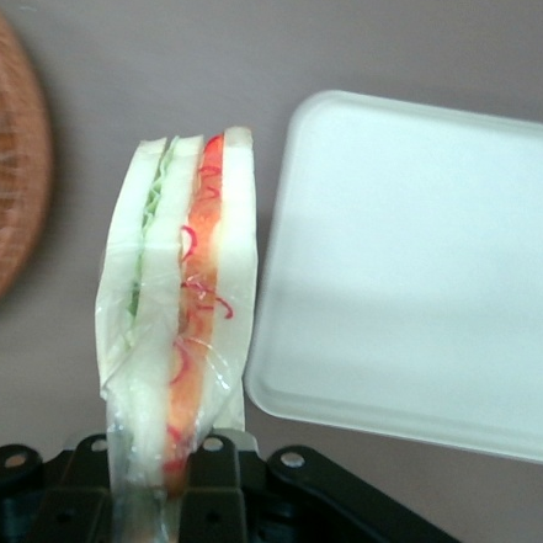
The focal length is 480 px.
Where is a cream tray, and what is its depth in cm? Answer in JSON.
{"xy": [437, 285], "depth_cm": 37.9}
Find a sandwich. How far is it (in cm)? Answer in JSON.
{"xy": [179, 309], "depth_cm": 13.0}
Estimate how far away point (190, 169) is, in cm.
15.7
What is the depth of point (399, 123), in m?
0.36
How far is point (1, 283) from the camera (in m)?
0.35
